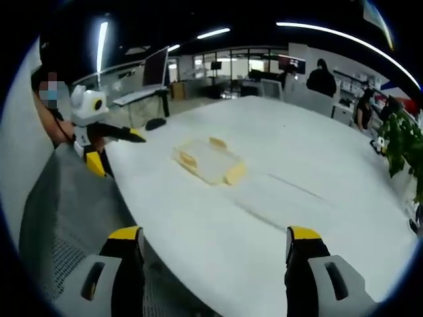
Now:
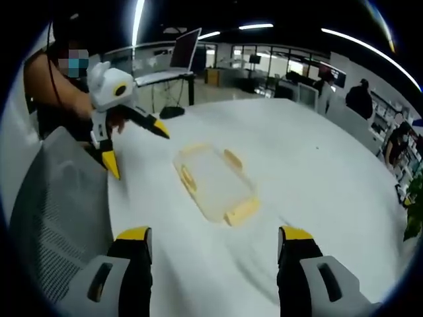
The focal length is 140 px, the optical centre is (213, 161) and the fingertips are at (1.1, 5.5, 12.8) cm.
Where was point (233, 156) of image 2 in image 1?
[217, 140]
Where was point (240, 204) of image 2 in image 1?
[231, 170]
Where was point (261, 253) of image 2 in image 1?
[259, 197]
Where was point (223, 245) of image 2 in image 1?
[226, 198]
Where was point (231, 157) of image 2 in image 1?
[216, 141]
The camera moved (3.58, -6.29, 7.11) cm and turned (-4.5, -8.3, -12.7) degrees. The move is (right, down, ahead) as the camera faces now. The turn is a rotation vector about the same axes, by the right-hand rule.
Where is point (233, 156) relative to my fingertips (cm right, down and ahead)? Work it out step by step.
Match in image 1: (217, 140)
Lens distortion: small
Corrected for the turn = (217, 140) rotated by (4.5, 8.3, 12.7) degrees = (244, 132)
Disparity in y = 132 − 156 = -24 px
Pixels from centre = 132 − 161 = -29 px
Depth = (focal length × move down − pixels from centre × move ahead) ÷ disparity = (140 × (-6.29) − (-29) × 7.11) ÷ (-24) = (-880.6 − (-206.19)) ÷ (-24) = -674.41 ÷ (-24) = 28.1 cm
Right of the camera = (x − centre x) × depth ÷ focal length = (233 − 213) × 28.1 ÷ 140 = 4.0 cm
Down from the camera = (y − centre y) × depth ÷ focal length = (156 − 161) × 28.1 ÷ 140 = -1.0 cm
Offset = (right, down, depth) − fingertips = (4.0, -1.0, 28.1) − (1.1, 5.5, 12.8) = (2.9, -6.5, 15.3) cm
Is that point where the fingertips would close? no
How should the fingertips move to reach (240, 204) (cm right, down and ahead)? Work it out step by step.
Match in image 1: (231, 170)
Lens distortion: small
Corrected for the turn = (231, 170) rotated by (4.5, 8.3, 12.7) degrees = (251, 165)
Disparity in y = 165 − 204 = -39 px
Pixels from centre = 165 − 161 = 4 px
Depth = (focal length × move down − pixels from centre × move ahead) ÷ disparity = (140 × (-6.29) − 4 × 7.11) ÷ (-39) = (-880.6 − 28.44) ÷ (-39) = -909.04 ÷ (-39) = 23.3 cm
Right of the camera ≈ 4.8 cm
Down from the camera ≈ 7.5 cm
Offset = (right, down, depth) − fingertips = (4.8, 7.5, 23.3) − (1.1, 5.5, 12.8) = (3.7, 2.0, 10.5) cm
Is that point where the fingertips would close? no
